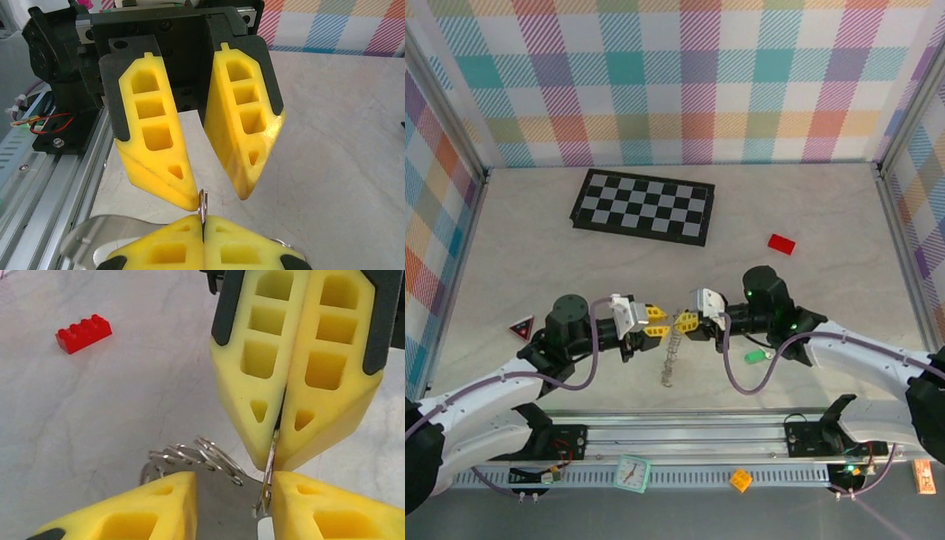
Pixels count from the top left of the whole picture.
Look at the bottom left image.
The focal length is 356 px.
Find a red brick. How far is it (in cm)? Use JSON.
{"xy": [83, 335], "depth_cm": 46.0}
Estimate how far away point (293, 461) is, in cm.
9.7
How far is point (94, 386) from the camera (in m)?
0.40
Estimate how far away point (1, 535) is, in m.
0.27
